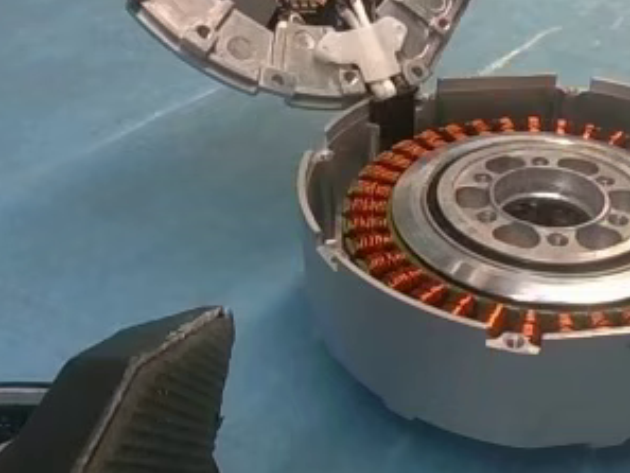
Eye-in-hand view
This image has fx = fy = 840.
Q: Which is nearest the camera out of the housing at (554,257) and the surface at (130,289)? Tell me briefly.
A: It looks like the housing at (554,257) is nearer.
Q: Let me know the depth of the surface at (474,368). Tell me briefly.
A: It's roughly 12.6 centimeters from the lens.
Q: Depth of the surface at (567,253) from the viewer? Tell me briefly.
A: Depth: 14.3 centimeters.
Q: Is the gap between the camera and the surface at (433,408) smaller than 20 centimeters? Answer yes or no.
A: Yes
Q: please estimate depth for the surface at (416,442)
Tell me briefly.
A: 15.2 centimeters, roughly.
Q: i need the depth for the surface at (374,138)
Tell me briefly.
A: 18.3 centimeters from the camera.
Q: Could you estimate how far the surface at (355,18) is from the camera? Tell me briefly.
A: I'd say 19.0 centimeters.
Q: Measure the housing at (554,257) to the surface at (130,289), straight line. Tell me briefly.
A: Estimated: 9.6 centimeters.
